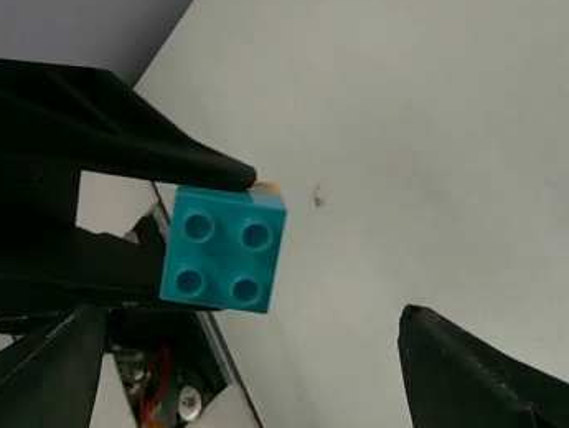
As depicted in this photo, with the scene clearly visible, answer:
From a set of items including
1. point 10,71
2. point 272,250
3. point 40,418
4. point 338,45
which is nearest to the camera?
point 40,418

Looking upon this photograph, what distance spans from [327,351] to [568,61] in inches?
9.41

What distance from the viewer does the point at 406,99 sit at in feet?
1.496

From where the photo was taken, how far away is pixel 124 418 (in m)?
0.596

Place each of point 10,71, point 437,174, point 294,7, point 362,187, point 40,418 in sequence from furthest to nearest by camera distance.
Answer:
1. point 294,7
2. point 362,187
3. point 437,174
4. point 10,71
5. point 40,418

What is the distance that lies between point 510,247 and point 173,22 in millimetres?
481

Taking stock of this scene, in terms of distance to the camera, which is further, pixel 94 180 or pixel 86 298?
pixel 94 180

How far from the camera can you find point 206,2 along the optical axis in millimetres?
642

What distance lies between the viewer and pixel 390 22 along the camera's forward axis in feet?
1.576

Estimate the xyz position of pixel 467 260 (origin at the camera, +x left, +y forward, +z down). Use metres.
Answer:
(-0.111, 0.403, 0.028)

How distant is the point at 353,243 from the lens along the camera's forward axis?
1.517 ft

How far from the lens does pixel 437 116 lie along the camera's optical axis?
17.20 inches

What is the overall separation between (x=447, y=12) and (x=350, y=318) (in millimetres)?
218

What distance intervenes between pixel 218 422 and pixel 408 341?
405 mm

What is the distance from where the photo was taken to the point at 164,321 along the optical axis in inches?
21.86

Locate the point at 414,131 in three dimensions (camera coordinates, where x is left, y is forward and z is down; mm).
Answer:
(-88, 447, -56)

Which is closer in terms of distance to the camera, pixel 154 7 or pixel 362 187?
pixel 362 187

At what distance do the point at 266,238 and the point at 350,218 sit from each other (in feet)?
0.964

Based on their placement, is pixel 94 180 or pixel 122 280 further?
pixel 94 180

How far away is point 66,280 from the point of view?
191mm

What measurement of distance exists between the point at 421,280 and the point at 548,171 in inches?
3.97

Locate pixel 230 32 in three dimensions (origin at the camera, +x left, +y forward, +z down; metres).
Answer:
(0.051, 0.606, -0.169)

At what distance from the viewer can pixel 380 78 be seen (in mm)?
476
